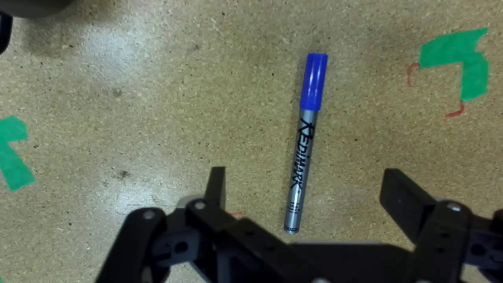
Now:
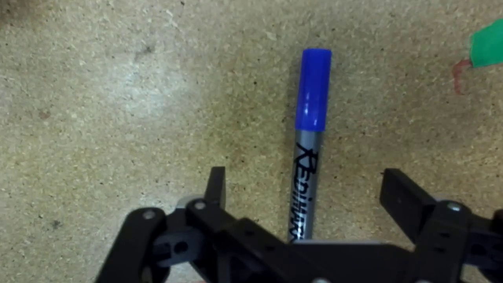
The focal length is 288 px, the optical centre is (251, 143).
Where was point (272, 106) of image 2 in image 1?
[283, 91]
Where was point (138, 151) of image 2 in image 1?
[187, 121]
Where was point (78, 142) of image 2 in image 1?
[142, 114]
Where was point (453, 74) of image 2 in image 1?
[407, 72]
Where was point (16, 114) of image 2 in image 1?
[95, 92]
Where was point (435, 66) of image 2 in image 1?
[396, 66]
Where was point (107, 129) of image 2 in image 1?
[164, 105]
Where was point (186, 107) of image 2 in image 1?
[222, 90]
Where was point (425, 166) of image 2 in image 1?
[385, 135]
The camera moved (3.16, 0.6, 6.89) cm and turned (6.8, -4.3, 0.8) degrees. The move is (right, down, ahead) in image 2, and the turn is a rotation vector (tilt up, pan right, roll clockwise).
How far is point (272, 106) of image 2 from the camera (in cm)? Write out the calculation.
In image 1: (283, 91)
Lens distortion: small
Without the rotation = (283, 91) rotated by (-6.8, 4.3, -0.8) degrees = (304, 125)
Shift in x = 304 - 272 = 32 px
Pixels from centre = 304 - 251 = 53 px
Depth = (focal length * move right - pixels from centre * move ahead) / shift = (288 * 3.16 - 53 * 6.89) / 32 = (910.08 - 365.17) / 32 = 544.91 / 32 = 17.0 cm
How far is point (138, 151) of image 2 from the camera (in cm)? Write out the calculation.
In image 1: (187, 121)
Lens distortion: small
Without the rotation = (187, 121) rotated by (-6.8, 4.3, -0.8) degrees = (209, 156)
Shift in x = 209 - 138 = 71 px
Pixels from centre = 209 - 251 = -42 px
Depth = (focal length * move right - pixels from centre * move ahead) / shift = (288 * 3.16 - (-42) * 6.89) / 71 = (910.08 - (-289.38)) / 71 = 1199.46 / 71 = 16.9 cm
